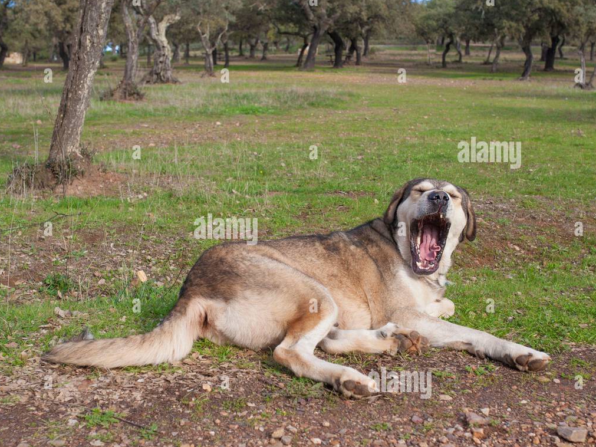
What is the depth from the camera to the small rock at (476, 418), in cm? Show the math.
Edge pixels: (465, 418), (488, 420)
Physical span parallel to the image plane ≈ 16.0 cm
Span in pixels = √((488 − 465)² + (420 − 418)²) = 23 px
Focal length ≈ 650 px
Distance = focal length × physical span / span in pixels = 650 × 16.0 / 23 = 452.2 cm
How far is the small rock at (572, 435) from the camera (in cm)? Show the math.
Edge pixels: (556, 433), (587, 435)
Physical span parallel to the image plane ≈ 20.1 cm
Span in pixels = √((587 − 556)² + (435 − 433)²) = 31 px
Distance = focal length × physical span / span in pixels = 650 × 20.1 / 31 = 421.5 cm
